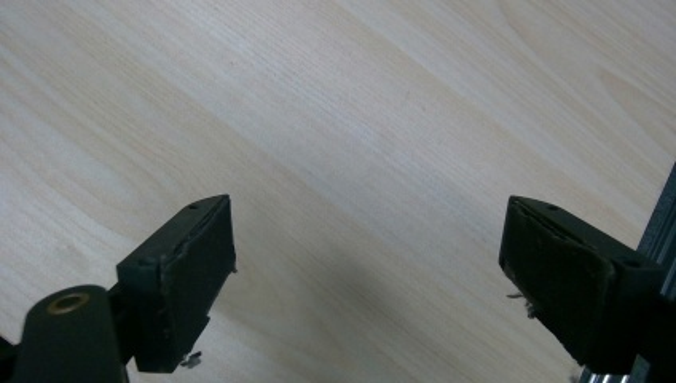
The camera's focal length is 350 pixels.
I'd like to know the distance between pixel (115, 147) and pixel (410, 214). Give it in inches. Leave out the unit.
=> 4.9
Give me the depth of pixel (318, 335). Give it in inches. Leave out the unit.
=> 5.3
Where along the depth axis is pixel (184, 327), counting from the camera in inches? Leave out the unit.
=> 2.8
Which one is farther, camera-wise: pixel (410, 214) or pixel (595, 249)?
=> pixel (410, 214)
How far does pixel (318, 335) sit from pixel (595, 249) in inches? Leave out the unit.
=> 3.9
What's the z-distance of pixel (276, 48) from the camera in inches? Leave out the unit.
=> 6.2
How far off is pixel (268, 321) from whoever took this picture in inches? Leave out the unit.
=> 5.2
